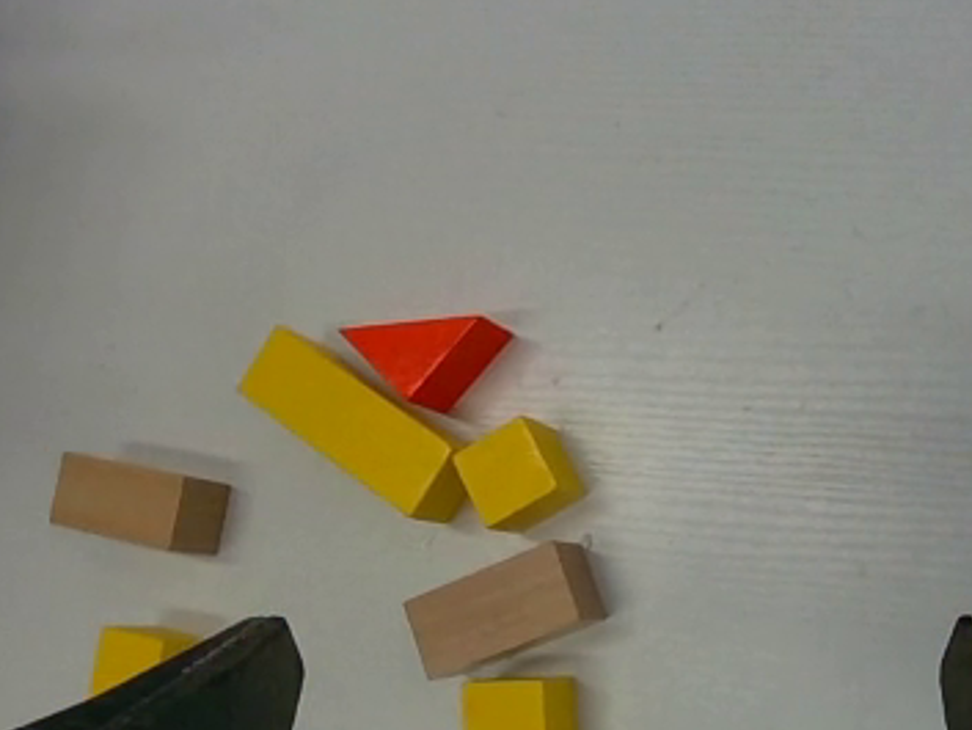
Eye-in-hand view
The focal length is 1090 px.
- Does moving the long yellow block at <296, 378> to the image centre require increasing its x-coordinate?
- yes
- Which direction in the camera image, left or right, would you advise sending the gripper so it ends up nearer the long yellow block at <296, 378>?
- left
